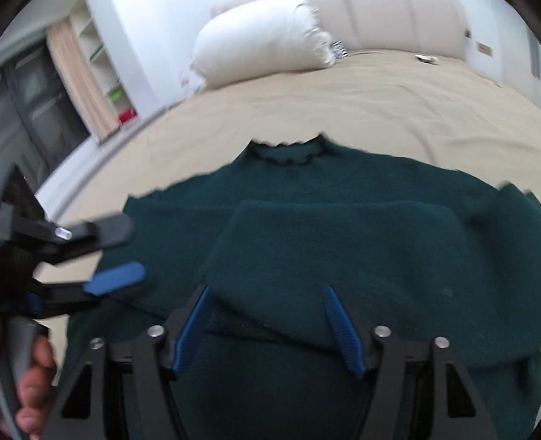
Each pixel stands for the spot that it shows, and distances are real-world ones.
1. The point at <288, 166> to the point at <273, 129>, how far? Roughly is fine. Spell it out.
sixteen centimetres
2. How far is the point at <273, 129> from where the picture was taken? Roughly is fine. Spell it out.
thirty-five centimetres
3. Of the point at <288, 166> and the point at <351, 378>, which has the smaller depth?
the point at <351, 378>
4. what is distance of the point at <290, 164> to the camera
Roughly is fine. Spell it out.
twenty-two centimetres
5. Which of the point at <187, 212> and the point at <177, 304> is at the greater distance from the camera?
the point at <187, 212>
6. From the camera, how far is the point at <410, 85>? Roughly is fine. Spell it out.
forty-one centimetres
